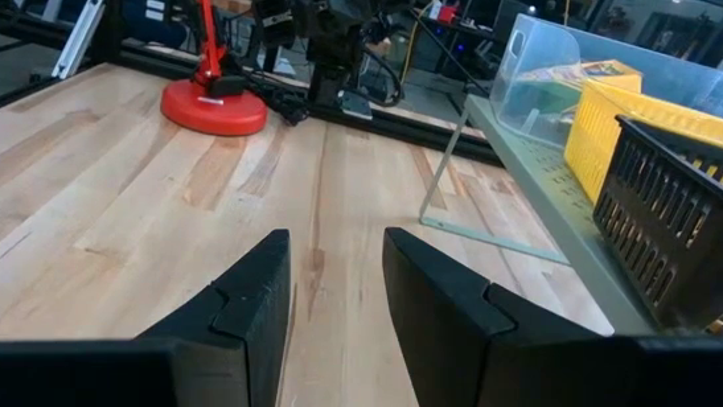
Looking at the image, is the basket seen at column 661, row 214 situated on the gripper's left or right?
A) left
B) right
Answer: B) right
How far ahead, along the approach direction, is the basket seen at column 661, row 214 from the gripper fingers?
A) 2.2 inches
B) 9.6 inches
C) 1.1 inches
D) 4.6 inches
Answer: A) 2.2 inches
